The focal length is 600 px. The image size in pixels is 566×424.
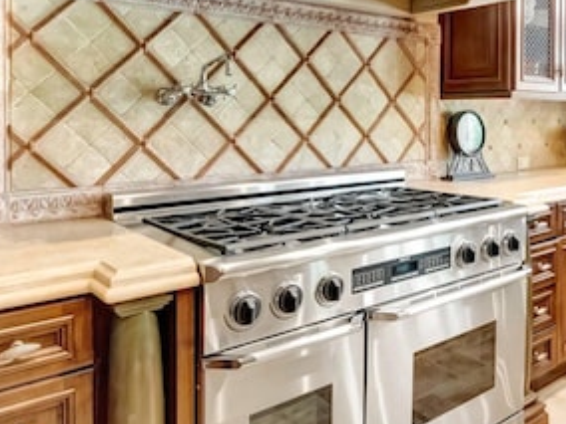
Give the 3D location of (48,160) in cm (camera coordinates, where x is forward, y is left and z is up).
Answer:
(202, 71, 17)

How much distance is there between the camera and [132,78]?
2107 mm

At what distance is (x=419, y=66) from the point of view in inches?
111

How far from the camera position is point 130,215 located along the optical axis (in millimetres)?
2078

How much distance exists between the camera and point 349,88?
8.43 ft

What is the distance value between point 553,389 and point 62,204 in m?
2.24

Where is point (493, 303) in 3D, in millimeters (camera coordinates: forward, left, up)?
(2074, -747, -325)

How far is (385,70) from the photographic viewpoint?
2677mm

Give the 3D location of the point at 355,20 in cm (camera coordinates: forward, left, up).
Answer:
(255, -32, 85)

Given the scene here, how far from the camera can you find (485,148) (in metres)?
3.14

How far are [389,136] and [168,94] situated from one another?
107 cm

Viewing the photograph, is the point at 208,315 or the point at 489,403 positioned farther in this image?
the point at 489,403

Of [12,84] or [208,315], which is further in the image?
[12,84]

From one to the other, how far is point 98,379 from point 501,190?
5.72 ft

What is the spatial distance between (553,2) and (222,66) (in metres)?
1.75

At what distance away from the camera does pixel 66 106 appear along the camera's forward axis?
2027 millimetres

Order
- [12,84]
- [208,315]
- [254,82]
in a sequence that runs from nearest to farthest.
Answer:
[208,315], [12,84], [254,82]

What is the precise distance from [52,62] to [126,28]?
0.83 ft

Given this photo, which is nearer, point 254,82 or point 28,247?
point 28,247

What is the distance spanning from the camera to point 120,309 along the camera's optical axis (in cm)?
142

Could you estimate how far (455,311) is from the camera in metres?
1.95

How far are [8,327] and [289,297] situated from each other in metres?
0.60

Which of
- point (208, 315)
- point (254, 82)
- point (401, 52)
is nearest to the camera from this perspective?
point (208, 315)
